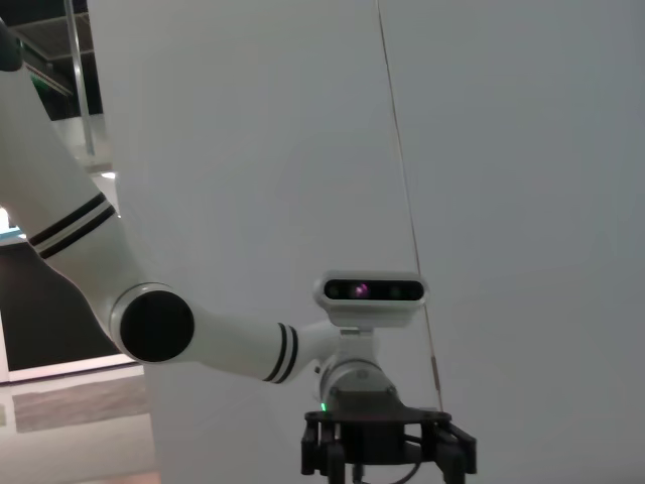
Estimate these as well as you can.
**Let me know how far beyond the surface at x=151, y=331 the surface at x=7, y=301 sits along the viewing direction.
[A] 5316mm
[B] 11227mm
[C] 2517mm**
[A] 5316mm

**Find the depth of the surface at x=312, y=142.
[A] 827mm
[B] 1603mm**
[A] 827mm

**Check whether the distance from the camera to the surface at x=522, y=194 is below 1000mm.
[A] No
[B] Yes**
[B] Yes

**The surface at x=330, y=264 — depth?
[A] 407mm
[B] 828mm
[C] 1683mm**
[B] 828mm

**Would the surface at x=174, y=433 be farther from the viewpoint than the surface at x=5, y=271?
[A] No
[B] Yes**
[A] No

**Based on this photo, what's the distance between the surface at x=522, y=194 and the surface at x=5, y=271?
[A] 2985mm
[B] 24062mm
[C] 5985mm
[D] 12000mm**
[C] 5985mm

